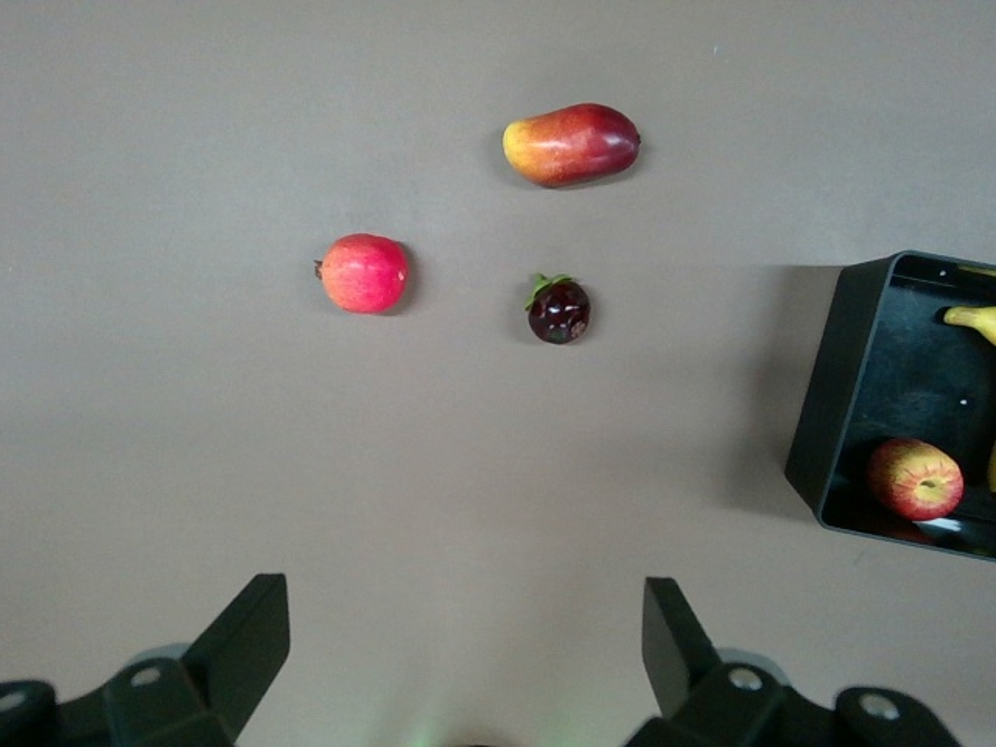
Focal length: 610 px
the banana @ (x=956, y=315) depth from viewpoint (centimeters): 56.4
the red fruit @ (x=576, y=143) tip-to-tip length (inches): 4.5
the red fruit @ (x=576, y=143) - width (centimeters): 6.4
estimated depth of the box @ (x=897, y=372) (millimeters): 591
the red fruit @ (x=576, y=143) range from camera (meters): 0.524
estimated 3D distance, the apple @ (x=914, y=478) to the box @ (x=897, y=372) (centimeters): 10.9
